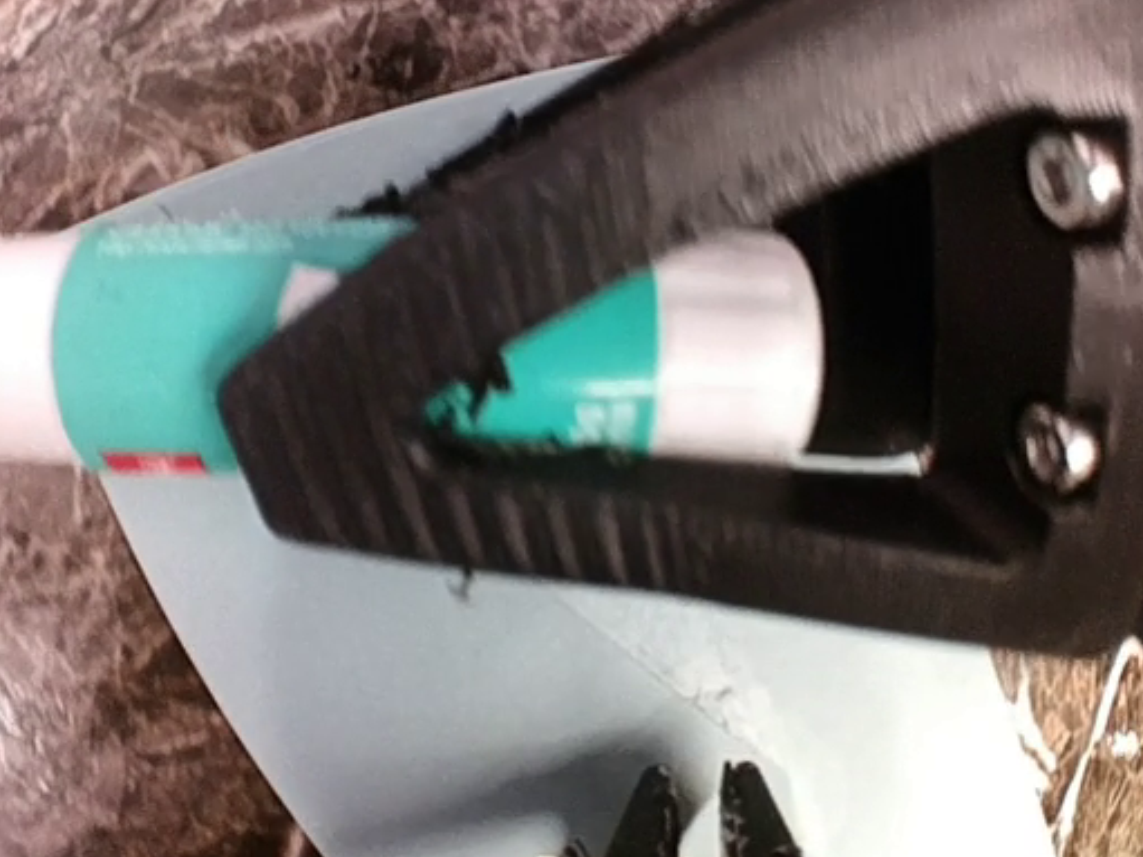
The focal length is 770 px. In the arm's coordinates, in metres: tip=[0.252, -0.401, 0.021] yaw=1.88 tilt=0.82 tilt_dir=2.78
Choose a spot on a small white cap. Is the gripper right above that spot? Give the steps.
Small white cap: pixel (739, 307)
Going straight down, the gripper lands at: (671, 781)
Gap right in the picture: about -0.020 m (as if seen from straight overhead; perspective puts the point's pixel right of the landing spot)
Gap up in the picture: about 0.054 m
Picture right, in the arm's axes = (cos(yaw), sin(yaw)) = (cos(1.88), sin(1.88)) = (-0.304, 0.953)
Picture up, in the arm's axes = (-sin(yaw), cos(yaw)) = (-0.953, -0.304)
Move = gap right * picture right + gap up * picture up = -0.020 * (-0.304, 0.953) + 0.054 * (-0.953, -0.304) = (-0.045, -0.035) m
New position = tip + move = (0.252, -0.401) + (-0.045, -0.035) = (0.207, -0.436) m
Length of the move = sqrt((-0.045)^2 + (-0.035)^2) = 0.057 m
Lined up (within 0.02 m)? 0.057 >= 0.02, so no
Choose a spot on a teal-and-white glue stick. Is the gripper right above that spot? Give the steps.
Teal-and-white glue stick: pixel (117, 323)
Going straight down, the gripper lands at: (671, 781)
Gap right in the picture: about -0.068 m
Gap up in the picture: about 0.050 m
Picture right, in the arm's axes = (cos(yaw), sin(yaw)) = (cos(1.88), sin(1.88)) = (-0.304, 0.953)
Picture up, in the arm's axes = (-sin(yaw), cos(yaw)) = (-0.953, -0.304)
Move = gap right * picture right + gap up * picture up = -0.068 * (-0.304, 0.953) + 0.050 * (-0.953, -0.304) = (-0.027, -0.080) m
New position = tip + move = (0.252, -0.401) + (-0.027, -0.080) = (0.225, -0.481) m
Length of the move = sqrt((-0.027)^2 + (-0.080)^2) = 0.084 m
Lined up (within 0.02 m)? 0.084 >= 0.02, so no
